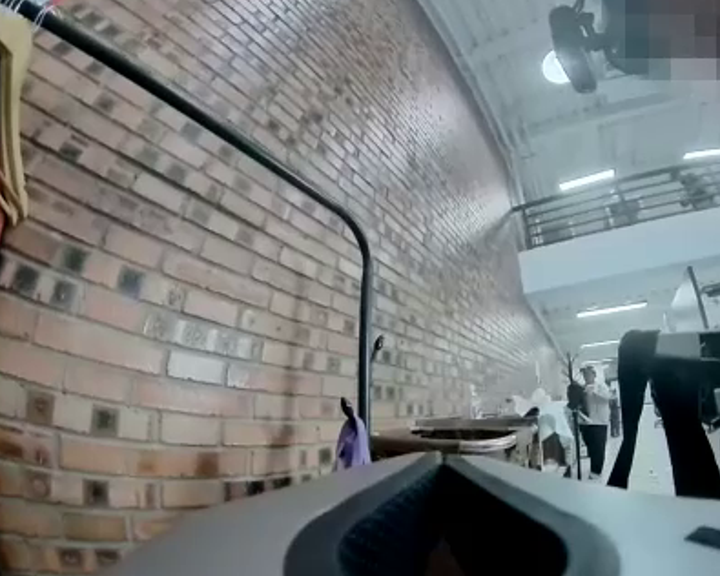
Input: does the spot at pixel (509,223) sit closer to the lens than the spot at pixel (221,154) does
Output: no
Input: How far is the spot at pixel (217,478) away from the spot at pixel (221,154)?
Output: roughly 2.4 ft
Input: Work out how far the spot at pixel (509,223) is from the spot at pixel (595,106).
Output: roughly 9.0 ft
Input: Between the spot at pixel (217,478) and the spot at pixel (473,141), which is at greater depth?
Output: the spot at pixel (473,141)
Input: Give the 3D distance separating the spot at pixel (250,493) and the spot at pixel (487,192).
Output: roughly 11.3 ft
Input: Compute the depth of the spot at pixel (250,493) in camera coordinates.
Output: roughly 1.8 ft
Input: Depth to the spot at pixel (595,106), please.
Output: roughly 10.3 ft
